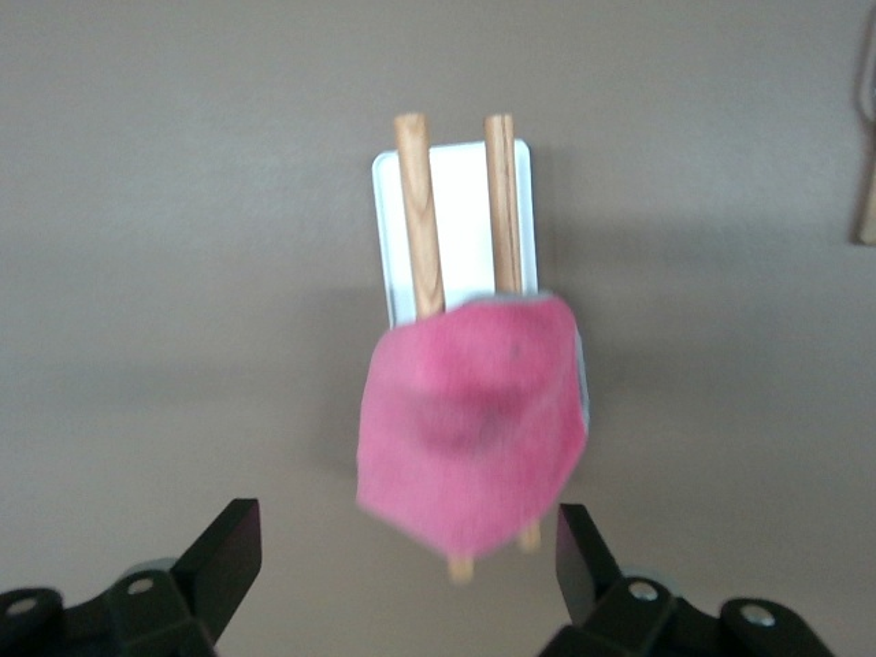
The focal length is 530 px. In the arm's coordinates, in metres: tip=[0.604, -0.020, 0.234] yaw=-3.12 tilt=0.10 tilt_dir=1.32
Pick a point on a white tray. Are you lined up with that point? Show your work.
White tray: pixel (460, 192)
Going straight down, the gripper lands at: (426, 422)
Gap right in the image ≈ 0.021 m
Gap up in the image ≈ 0.121 m
Image right, in the arm's axes = (cos(yaw), sin(yaw)) = (cos(-3.12), sin(-3.12)) = (-1.000, -0.022)
Image up, in the arm's axes = (-sin(yaw), cos(yaw)) = (0.022, -1.000)
Move = gap right * image right + gap up * image up = 0.021 * (-1.000, -0.022) + 0.121 * (0.022, -1.000) = (-0.018, -0.121) m
Goal = tip + move = (0.604, -0.020) + (-0.018, -0.121) = (0.586, -0.141) m
Length of the move = sqrt((-0.018)^2 + (-0.121)^2) = 0.122 m
Lined up (within 0.02 m)? 0.122 >= 0.02, so no
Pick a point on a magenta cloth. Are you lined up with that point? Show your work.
Magenta cloth: pixel (472, 431)
Going straight down, the gripper lands at: (426, 422)
Gap right in the image ≈ 0.024 m
Gap up in the image ≈ -0.007 m
Image right, in the arm's axes = (cos(yaw), sin(yaw)) = (cos(-3.12), sin(-3.12)) = (-1.000, -0.022)
Image up, in the arm's axes = (-sin(yaw), cos(yaw)) = (0.022, -1.000)
Move = gap right * image right + gap up * image up = 0.024 * (-1.000, -0.022) + (-0.007) * (0.022, -1.000) = (-0.024, 0.006) m
Goal = tip + move = (0.604, -0.020) + (-0.024, 0.006) = (0.580, -0.014) m
Length of the move = sqrt((-0.024)^2 + 0.006^2) = 0.025 m
Lined up (within 0.02 m)? 0.025 >= 0.02, so no
